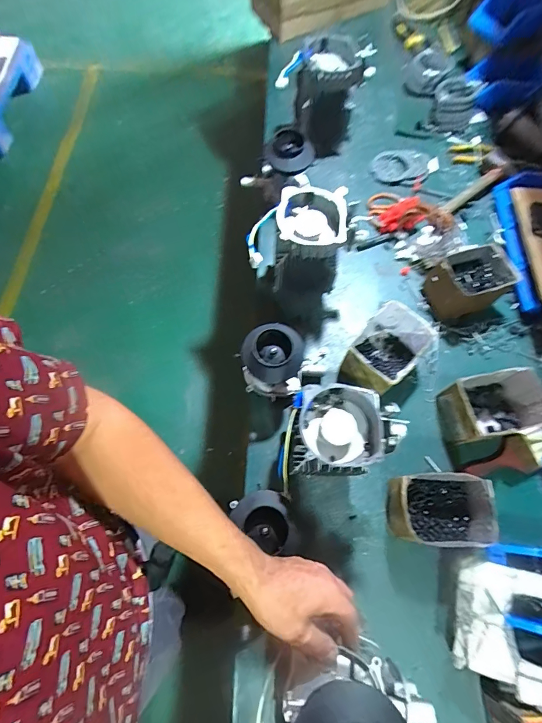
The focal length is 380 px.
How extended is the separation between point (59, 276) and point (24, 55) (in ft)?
2.60

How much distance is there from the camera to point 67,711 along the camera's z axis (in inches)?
9.12

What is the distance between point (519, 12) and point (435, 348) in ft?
2.92

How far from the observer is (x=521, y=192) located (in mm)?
869

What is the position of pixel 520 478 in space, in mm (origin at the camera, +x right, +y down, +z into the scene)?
(461, 216, 711)

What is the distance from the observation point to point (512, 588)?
579 mm

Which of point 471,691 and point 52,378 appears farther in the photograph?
point 471,691

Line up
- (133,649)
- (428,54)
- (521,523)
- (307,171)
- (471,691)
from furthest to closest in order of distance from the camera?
(428,54)
(307,171)
(521,523)
(471,691)
(133,649)

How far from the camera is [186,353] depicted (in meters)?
1.59

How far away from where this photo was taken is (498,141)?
3.346 ft

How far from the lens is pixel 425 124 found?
1017 millimetres

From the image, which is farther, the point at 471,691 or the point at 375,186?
the point at 375,186

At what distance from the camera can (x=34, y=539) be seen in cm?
22.4

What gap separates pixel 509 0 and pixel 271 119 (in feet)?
2.09

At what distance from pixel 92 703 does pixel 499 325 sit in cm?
88.5

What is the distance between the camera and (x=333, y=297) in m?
0.86

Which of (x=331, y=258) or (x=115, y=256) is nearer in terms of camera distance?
(x=331, y=258)

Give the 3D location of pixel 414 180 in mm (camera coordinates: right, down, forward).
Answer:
(360, -455, 966)

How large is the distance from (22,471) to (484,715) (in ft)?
2.43

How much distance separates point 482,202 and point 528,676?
0.94 m

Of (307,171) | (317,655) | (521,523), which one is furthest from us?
(307,171)

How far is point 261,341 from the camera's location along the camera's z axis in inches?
26.33

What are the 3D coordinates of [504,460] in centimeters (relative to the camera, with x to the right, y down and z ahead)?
(43.9, 18.6, 72.2)
